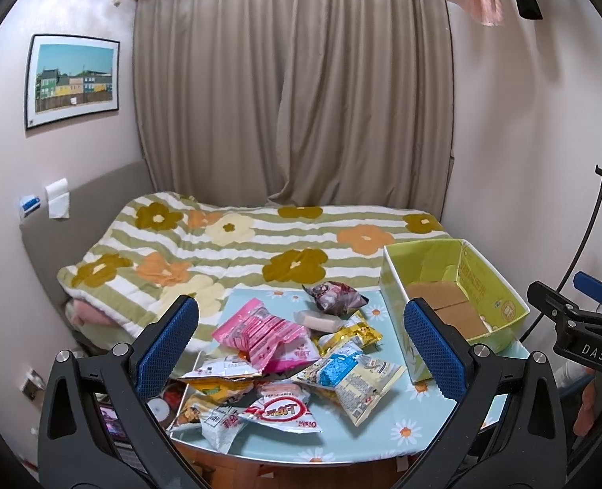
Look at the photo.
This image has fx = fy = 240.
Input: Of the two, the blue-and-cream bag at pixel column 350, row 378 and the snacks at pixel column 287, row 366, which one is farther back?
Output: The more distant is the snacks.
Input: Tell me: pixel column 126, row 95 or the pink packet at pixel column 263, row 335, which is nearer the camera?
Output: Should be the pink packet at pixel column 263, row 335.
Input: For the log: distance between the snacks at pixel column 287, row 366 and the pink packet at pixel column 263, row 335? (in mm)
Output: About 74 millimetres apart.
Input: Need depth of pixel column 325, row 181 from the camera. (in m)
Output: Its depth is about 1.623 metres.
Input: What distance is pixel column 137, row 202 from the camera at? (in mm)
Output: 1260 millimetres or so.
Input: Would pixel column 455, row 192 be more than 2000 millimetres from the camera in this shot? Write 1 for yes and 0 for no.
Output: 0
